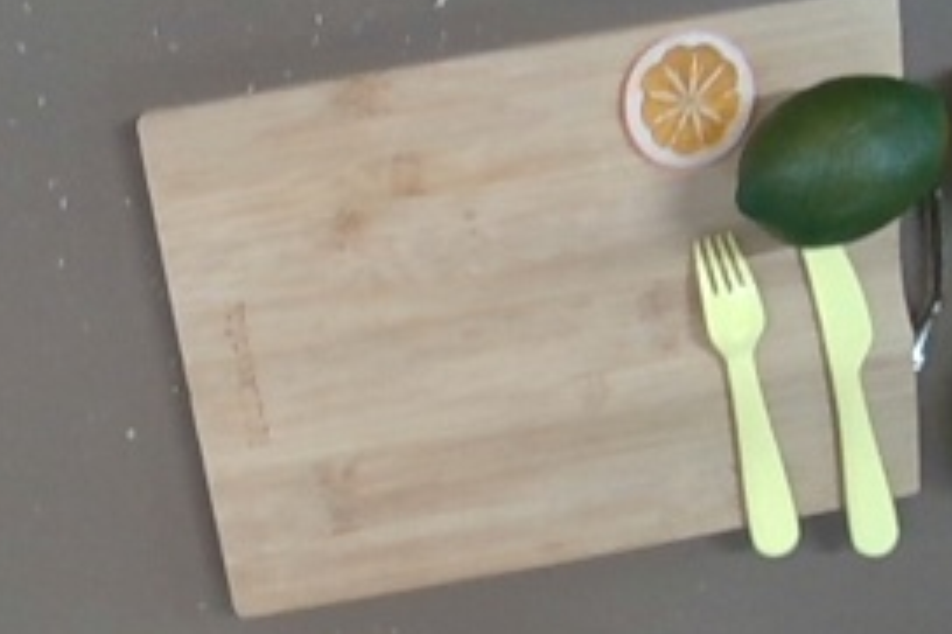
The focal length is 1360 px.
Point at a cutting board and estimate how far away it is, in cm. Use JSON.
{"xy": [456, 376], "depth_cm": 60.8}
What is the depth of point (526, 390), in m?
0.61
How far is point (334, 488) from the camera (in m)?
0.62
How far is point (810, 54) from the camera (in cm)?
57.8
